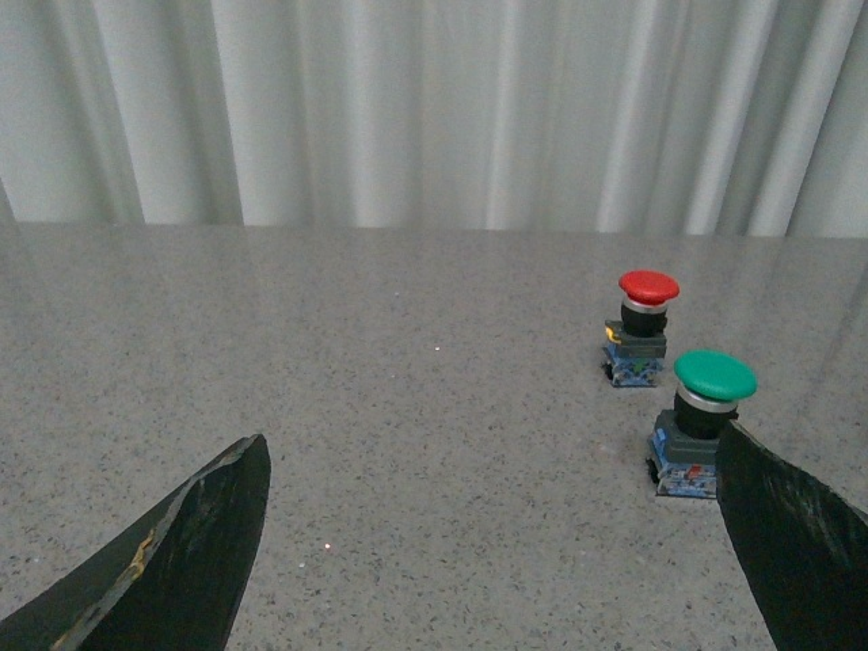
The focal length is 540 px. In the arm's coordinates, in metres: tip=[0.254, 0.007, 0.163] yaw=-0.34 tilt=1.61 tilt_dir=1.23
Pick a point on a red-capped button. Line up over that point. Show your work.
Red-capped button: pixel (648, 288)
Going straight down, the gripper lands: below the image
Offset right in the image ~ 0.133 m
Offset up in the image ~ 0.244 m
Image right, in the arm's axes = (cos(yaw), sin(yaw)) = (cos(-0.34), sin(-0.34)) = (0.943, -0.333)
Image up, in the arm's axes = (-sin(yaw), cos(yaw)) = (0.333, 0.943)
Move = offset right * image right + offset up * image up = 0.133 * (0.943, -0.333) + 0.244 * (0.333, 0.943) = (0.207, 0.186) m
New position = tip + move = (0.254, 0.007) + (0.207, 0.186) = (0.461, 0.193) m
Length of the move = sqrt(0.207**2 + 0.186**2) = 0.278 m
Already lined up (within 0.02 m)? 0.278 >= 0.02, so no
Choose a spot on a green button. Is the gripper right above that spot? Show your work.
Green button: pixel (712, 373)
Going straight down, the gripper lands: below the image
Offset right in the image ~ 0.129 m
Offset up in the image ~ 0.142 m
Image right, in the arm's axes = (cos(yaw), sin(yaw)) = (cos(-0.34), sin(-0.34)) = (0.943, -0.333)
Image up, in the arm's axes = (-sin(yaw), cos(yaw)) = (0.333, 0.943)
Move = offset right * image right + offset up * image up = 0.129 * (0.943, -0.333) + 0.142 * (0.333, 0.943) = (0.169, 0.091) m
New position = tip + move = (0.254, 0.007) + (0.169, 0.091) = (0.423, 0.098) m
Length of the move = sqrt(0.169**2 + 0.091**2) = 0.192 m
Lined up (within 0.02 m)? 0.192 >= 0.02, so no
